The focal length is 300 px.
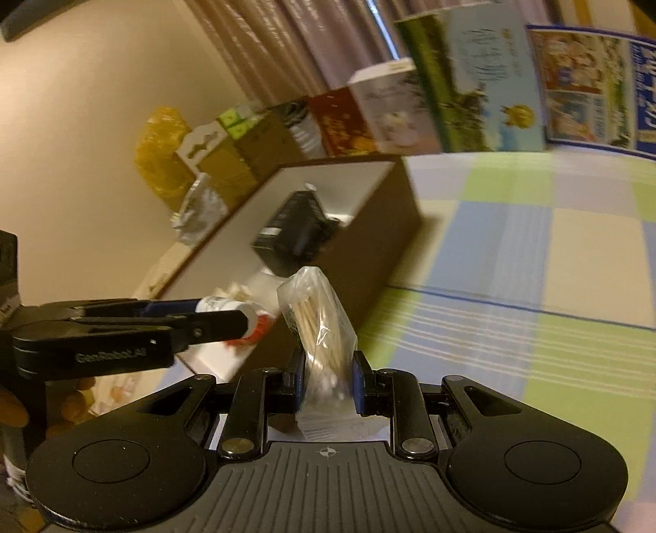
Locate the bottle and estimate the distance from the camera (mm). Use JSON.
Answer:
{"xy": [228, 308], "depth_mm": 187}

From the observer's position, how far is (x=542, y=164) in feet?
1.281

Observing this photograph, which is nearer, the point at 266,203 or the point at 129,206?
the point at 266,203

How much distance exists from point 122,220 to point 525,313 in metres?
1.766

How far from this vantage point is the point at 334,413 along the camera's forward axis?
123 millimetres

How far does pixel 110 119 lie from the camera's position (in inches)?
46.07

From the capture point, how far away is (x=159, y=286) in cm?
137.7

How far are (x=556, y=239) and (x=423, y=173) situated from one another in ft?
0.904

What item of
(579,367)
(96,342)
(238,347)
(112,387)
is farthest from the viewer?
(112,387)

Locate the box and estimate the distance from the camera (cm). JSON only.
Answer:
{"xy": [369, 230], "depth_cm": 32.6}

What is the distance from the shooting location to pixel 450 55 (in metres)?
0.355

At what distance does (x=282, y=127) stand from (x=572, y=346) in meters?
1.448

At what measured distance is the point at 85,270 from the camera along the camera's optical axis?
49.98 inches

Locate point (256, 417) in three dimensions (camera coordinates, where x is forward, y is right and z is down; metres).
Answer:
(0.069, -0.017, 0.033)

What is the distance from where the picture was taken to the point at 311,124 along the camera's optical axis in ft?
4.830

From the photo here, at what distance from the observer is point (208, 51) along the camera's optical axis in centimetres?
144.7

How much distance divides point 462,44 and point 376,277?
391mm

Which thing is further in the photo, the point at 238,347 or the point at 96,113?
the point at 96,113

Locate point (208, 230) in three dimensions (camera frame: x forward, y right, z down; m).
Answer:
(1.199, -0.495, -0.223)
